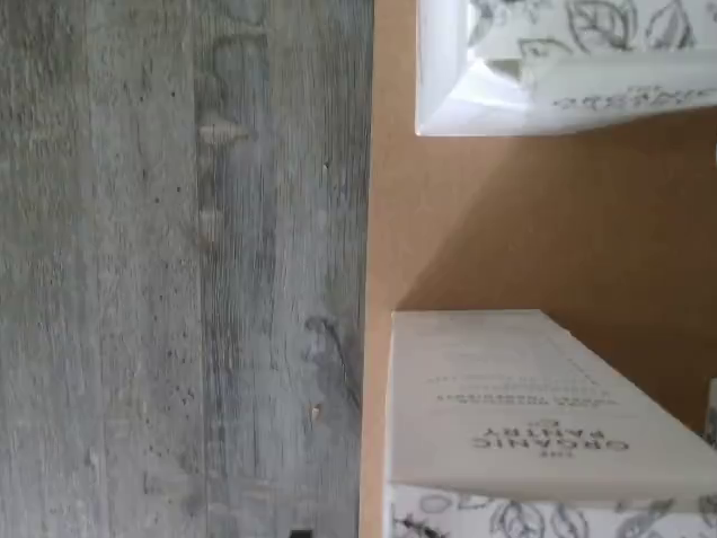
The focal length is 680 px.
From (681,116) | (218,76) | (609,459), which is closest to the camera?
(609,459)

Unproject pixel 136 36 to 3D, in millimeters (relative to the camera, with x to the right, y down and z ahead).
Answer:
(-114, -119, 356)

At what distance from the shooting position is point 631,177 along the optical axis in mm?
287

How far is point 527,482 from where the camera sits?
0.388 ft

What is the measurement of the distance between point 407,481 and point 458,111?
0.313ft

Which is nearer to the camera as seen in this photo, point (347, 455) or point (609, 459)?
point (609, 459)

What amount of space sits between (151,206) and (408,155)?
6.00 inches

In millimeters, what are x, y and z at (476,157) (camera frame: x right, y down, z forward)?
(50, -48, 291)

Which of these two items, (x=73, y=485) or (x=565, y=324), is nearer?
(x=565, y=324)

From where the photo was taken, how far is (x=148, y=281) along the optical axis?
37.2cm

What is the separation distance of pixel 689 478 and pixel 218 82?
305 millimetres

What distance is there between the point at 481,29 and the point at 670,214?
0.210 m

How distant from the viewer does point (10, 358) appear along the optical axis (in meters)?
0.379

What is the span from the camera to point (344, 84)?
14.07 inches

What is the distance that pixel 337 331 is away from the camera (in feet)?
1.231

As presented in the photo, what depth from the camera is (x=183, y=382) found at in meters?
0.380

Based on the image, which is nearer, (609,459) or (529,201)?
(609,459)

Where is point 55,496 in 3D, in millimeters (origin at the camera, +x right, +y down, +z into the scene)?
(-172, 130, 390)

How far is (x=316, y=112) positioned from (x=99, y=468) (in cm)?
23.3

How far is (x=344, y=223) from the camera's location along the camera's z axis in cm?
36.7

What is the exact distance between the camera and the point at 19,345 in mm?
378

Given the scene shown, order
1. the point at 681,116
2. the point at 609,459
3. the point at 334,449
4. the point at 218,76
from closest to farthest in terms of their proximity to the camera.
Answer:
1. the point at 609,459
2. the point at 681,116
3. the point at 218,76
4. the point at 334,449

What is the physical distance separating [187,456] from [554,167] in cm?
25.2
